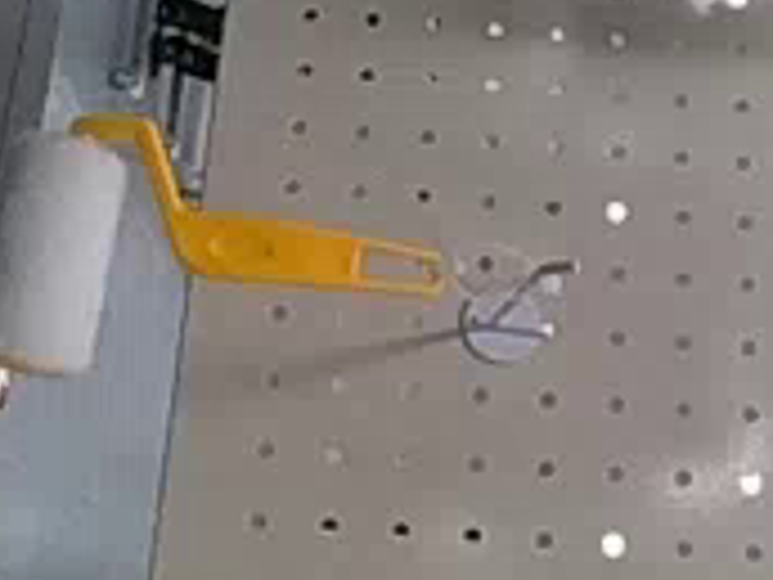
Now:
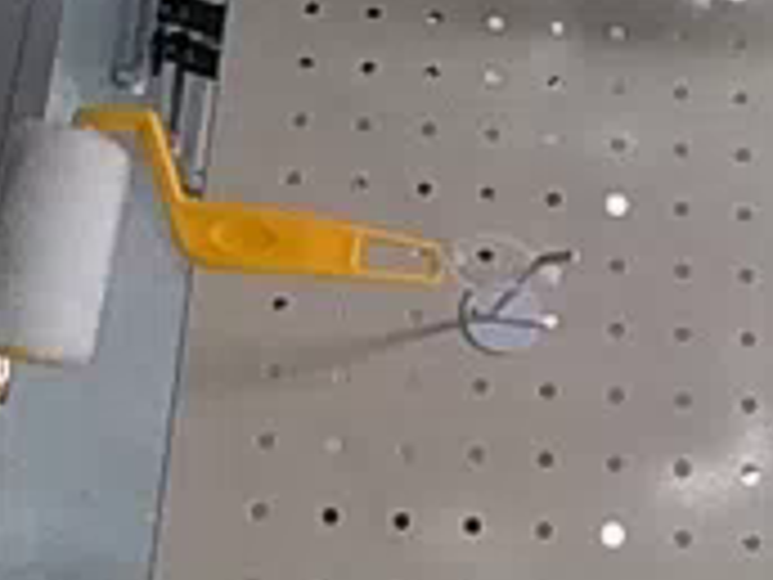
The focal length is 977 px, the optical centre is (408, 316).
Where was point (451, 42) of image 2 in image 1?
[451, 49]
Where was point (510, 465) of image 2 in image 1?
[510, 475]
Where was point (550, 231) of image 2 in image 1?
[550, 240]
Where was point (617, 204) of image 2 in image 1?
[618, 213]
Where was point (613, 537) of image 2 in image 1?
[613, 547]
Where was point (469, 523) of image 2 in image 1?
[469, 533]
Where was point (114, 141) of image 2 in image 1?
[112, 151]
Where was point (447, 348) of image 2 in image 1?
[446, 357]
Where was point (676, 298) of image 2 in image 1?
[676, 308]
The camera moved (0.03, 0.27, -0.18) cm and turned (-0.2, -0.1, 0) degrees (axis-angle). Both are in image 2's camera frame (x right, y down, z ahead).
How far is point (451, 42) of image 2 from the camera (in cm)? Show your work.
In image 1: (451, 49)
Lens distortion: small
With the camera's turn undone = (451, 49) rotated by (0.2, 0.1, 0) degrees = (453, 45)
Parallax in y = 45 - 42 = 3 px, too small to triangulate
Depth by eye ≈ 45.3 cm
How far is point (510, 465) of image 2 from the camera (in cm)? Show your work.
In image 1: (510, 475)
Lens distortion: small
With the camera's turn undone = (510, 475) rotated by (0.2, 0.1, 0) degrees = (512, 472)
Parallax in y = 472 - 465 = 7 px, too small to triangulate
Depth by eye ≈ 40.3 cm
